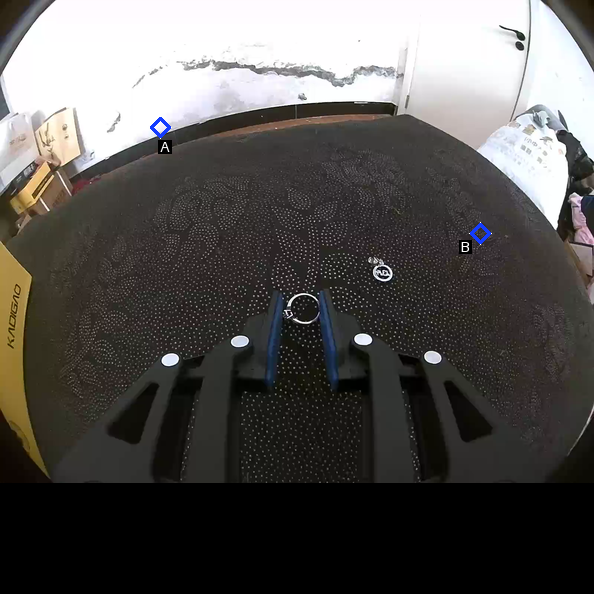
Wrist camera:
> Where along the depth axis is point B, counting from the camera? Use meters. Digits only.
0.163
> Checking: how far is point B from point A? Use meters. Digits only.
1.530
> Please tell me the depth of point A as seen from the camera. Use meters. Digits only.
1.083
